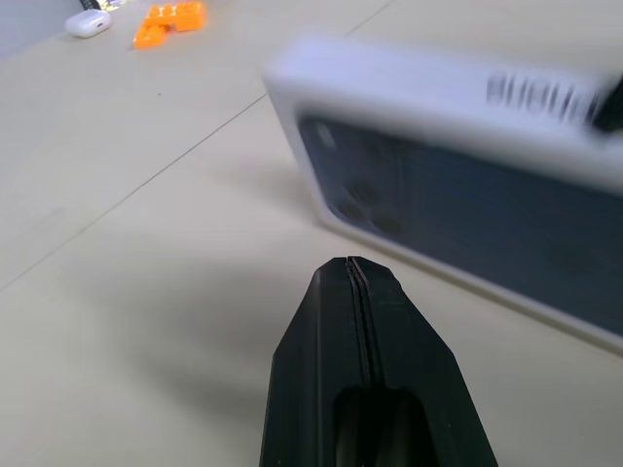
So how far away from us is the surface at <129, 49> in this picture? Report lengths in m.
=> 0.403m.
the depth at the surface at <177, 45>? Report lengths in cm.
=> 39.5cm.
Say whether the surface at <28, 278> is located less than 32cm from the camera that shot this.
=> Yes.
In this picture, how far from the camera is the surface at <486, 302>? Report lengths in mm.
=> 164mm.
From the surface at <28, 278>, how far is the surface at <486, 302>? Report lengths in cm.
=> 23.6cm.
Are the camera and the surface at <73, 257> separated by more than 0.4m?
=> No.
